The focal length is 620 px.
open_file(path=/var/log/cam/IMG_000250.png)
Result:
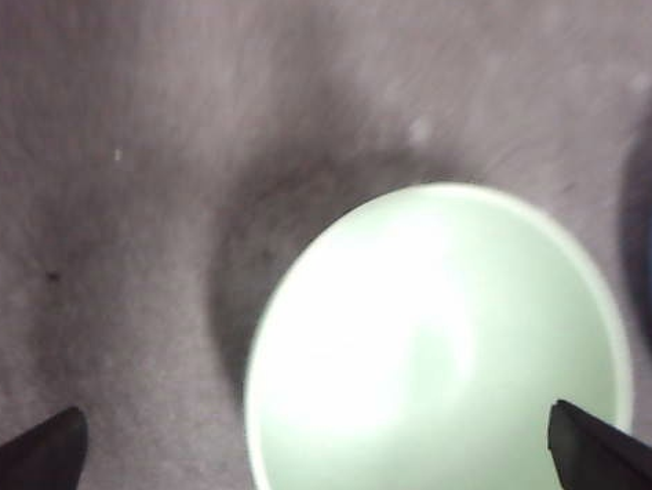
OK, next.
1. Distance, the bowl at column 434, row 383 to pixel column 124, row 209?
13.6 centimetres
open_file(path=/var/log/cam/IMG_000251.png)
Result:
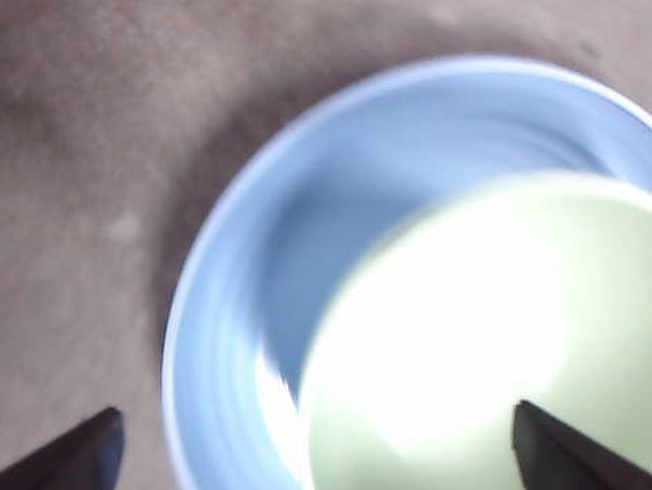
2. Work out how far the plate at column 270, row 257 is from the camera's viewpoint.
20.6 centimetres
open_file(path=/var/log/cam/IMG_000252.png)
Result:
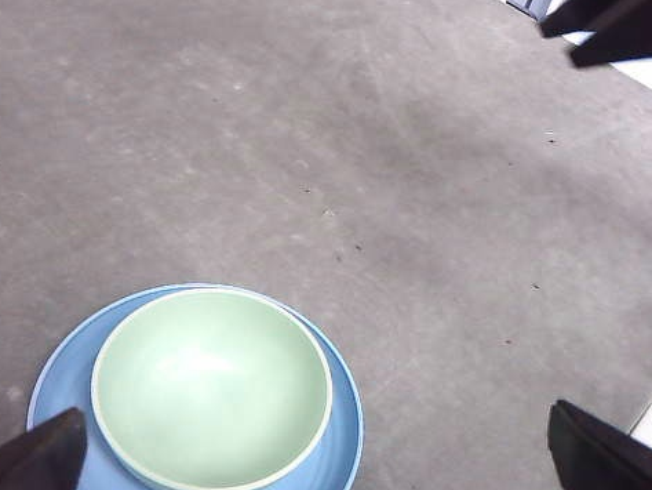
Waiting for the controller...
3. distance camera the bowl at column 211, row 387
41.0 centimetres
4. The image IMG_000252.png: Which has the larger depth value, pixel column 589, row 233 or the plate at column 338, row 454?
Pixel column 589, row 233
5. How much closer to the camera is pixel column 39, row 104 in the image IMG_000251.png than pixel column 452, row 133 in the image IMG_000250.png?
7.0 centimetres
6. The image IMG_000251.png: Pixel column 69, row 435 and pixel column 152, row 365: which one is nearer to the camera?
Pixel column 69, row 435
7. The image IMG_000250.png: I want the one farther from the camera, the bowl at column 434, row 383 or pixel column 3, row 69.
The bowl at column 434, row 383
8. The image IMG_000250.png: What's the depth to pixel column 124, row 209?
21.9 centimetres
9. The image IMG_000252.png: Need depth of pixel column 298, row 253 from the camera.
52.9 centimetres
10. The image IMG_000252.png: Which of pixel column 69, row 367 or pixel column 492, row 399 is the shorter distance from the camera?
Pixel column 69, row 367
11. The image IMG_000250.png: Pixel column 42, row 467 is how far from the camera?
10.3 centimetres
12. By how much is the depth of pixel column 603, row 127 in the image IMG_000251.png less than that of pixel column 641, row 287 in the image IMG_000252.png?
38.4 centimetres
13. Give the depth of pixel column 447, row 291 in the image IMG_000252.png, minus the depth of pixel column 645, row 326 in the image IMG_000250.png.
24.2 centimetres
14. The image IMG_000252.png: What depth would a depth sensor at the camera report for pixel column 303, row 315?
48.2 centimetres
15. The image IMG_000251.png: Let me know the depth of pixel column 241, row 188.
18.9 centimetres
